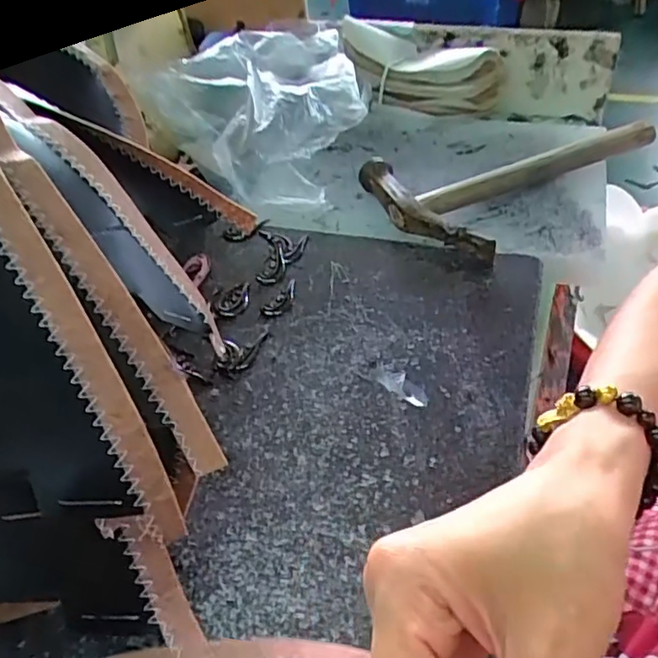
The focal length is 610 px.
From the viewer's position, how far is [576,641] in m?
0.162

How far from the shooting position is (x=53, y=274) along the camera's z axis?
250mm

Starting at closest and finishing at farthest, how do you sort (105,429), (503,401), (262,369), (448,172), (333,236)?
1. (105,429)
2. (503,401)
3. (262,369)
4. (333,236)
5. (448,172)

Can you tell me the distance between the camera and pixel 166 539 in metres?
0.278

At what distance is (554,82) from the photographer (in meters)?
0.632

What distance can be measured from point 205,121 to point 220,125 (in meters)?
0.015

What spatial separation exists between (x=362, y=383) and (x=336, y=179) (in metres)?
0.225

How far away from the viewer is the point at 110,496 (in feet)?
0.839

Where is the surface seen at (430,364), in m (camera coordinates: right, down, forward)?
(0.064, 0.023, 0.386)

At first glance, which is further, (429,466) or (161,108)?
(161,108)

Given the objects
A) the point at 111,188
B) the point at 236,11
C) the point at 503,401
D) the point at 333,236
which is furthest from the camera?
the point at 236,11

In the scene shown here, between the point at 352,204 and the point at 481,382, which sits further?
the point at 352,204

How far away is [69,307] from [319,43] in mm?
395

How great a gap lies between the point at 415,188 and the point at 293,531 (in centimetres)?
33.4

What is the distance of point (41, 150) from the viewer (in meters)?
0.303

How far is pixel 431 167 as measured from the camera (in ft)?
1.822

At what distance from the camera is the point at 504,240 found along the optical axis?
0.465 metres

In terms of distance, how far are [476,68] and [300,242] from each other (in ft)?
0.907

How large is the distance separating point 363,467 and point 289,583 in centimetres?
7.4

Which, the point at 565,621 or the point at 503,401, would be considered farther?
the point at 503,401

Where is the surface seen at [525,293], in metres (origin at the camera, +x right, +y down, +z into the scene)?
(0.137, -0.025, 0.424)

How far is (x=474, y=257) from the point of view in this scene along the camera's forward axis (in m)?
0.447

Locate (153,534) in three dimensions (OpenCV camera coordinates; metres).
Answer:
(-0.079, 0.093, 0.275)
